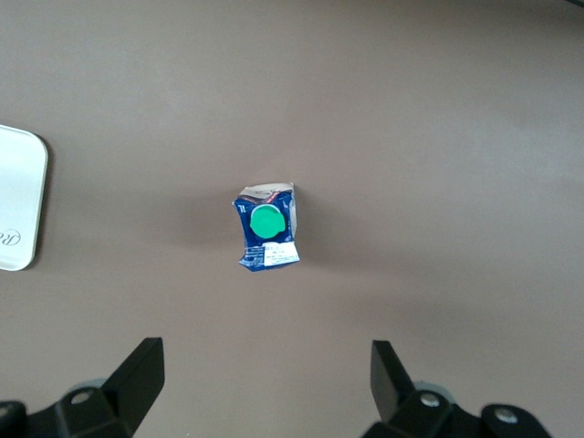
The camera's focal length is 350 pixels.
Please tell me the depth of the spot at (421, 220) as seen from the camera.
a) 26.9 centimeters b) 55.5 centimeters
b
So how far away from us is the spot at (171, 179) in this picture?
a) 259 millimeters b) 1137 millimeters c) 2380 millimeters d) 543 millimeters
d
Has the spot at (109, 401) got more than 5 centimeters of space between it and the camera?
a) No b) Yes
b
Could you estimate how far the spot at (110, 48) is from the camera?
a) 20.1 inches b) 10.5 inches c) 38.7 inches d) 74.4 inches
a
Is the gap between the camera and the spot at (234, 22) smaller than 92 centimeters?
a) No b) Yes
b
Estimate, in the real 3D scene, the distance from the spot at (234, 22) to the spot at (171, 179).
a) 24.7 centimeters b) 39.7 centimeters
a
